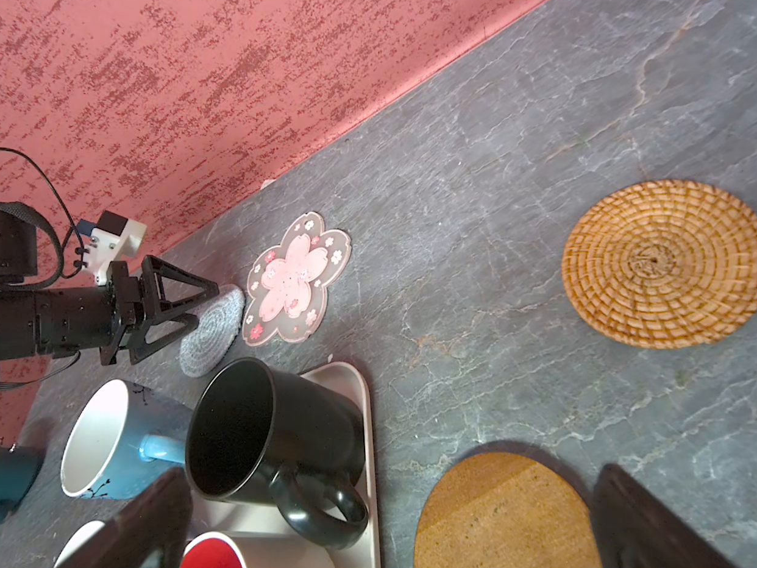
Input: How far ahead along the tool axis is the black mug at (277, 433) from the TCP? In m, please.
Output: 0.110 m in the pointing direction.
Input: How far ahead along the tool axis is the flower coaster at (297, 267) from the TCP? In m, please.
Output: 0.338 m in the pointing direction.
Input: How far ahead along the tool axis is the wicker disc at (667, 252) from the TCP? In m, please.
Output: 0.164 m in the pointing direction.
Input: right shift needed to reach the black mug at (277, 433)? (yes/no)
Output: no
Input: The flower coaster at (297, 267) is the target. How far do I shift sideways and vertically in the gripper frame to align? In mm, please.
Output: Shift 100 mm left and 119 mm down.
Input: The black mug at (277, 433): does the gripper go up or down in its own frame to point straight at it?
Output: The gripper should go down.
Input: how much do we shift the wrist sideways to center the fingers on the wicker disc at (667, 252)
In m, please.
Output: Something like 0.169 m right.
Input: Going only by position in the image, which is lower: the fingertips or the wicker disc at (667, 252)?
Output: The fingertips are lower in the image.
